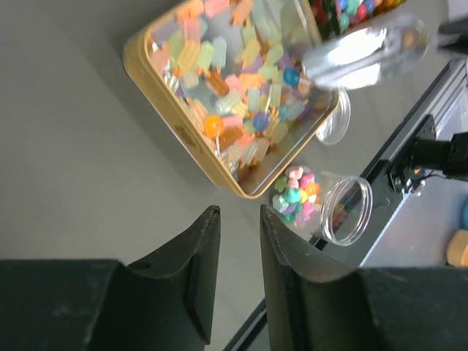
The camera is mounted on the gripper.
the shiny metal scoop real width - 5 centimetres
